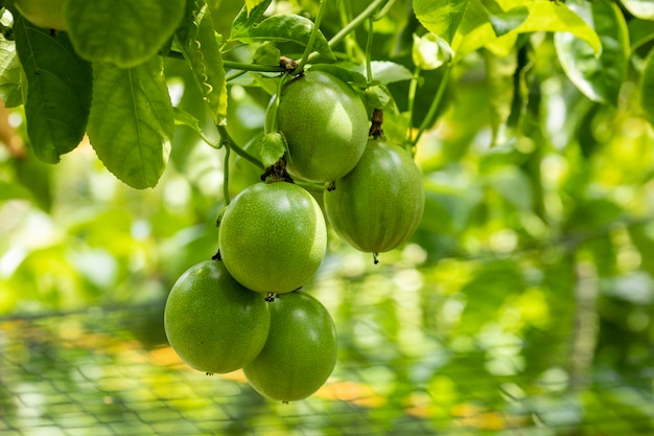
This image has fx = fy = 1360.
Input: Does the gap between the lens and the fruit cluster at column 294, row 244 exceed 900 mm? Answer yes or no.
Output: No.
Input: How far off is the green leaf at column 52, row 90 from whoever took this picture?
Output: The range from the camera to the green leaf at column 52, row 90 is 721 mm.
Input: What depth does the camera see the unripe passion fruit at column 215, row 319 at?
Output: Along the camera's viewing axis, the unripe passion fruit at column 215, row 319 is 784 mm out.
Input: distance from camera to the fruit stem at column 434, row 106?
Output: The fruit stem at column 434, row 106 sits 992 mm from the camera.
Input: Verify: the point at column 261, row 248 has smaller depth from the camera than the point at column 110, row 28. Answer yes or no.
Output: No.
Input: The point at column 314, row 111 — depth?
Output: Relative to the camera, the point at column 314, row 111 sits at a depth of 759 mm.
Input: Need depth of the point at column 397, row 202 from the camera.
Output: The estimated depth of the point at column 397, row 202 from the camera is 797 mm.
